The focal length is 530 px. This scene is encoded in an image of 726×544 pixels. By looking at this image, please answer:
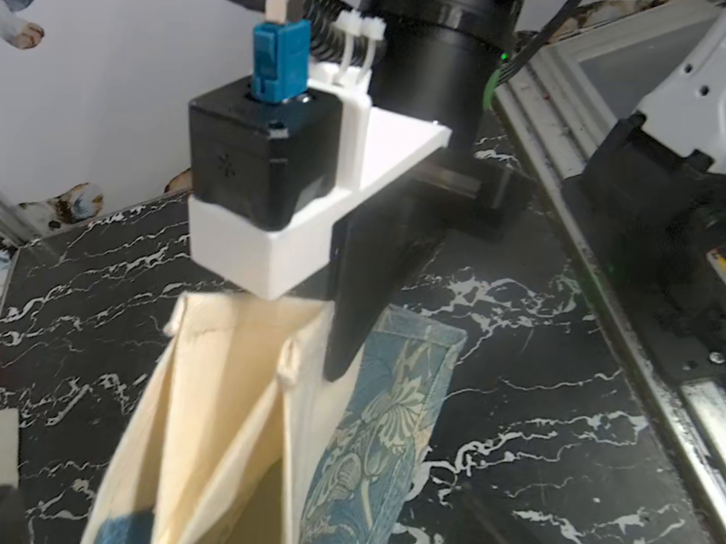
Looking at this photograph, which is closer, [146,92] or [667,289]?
[667,289]

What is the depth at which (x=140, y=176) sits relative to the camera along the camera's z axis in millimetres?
737

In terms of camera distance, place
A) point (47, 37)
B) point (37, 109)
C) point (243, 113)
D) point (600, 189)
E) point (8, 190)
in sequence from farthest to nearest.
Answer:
point (8, 190)
point (37, 109)
point (47, 37)
point (600, 189)
point (243, 113)

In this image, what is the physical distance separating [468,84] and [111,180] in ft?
2.218

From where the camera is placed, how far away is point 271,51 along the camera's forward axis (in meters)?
0.119

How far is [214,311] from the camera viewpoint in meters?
0.134

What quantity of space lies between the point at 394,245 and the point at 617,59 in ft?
1.885

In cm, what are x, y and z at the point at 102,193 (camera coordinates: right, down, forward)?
(-40.6, -11.3, 74.8)

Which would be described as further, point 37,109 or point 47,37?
point 37,109

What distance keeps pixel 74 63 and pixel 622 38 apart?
65.9cm

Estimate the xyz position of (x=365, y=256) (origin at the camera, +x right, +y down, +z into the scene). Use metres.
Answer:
(-0.001, -0.006, 0.202)

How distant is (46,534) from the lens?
19.94 inches

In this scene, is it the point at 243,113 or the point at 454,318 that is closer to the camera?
the point at 243,113

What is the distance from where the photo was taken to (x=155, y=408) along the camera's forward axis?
0.422 ft

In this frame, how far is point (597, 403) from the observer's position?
0.487 m

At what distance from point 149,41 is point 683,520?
2.115 feet

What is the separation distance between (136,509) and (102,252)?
643 millimetres

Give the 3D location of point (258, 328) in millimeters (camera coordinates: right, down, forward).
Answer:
(-29, 14, 140)

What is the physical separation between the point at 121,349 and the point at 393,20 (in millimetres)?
535

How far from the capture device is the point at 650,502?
1.474 feet

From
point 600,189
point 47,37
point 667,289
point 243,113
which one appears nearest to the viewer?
point 243,113

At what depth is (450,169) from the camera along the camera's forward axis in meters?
0.192

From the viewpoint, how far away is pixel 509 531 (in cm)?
9.3
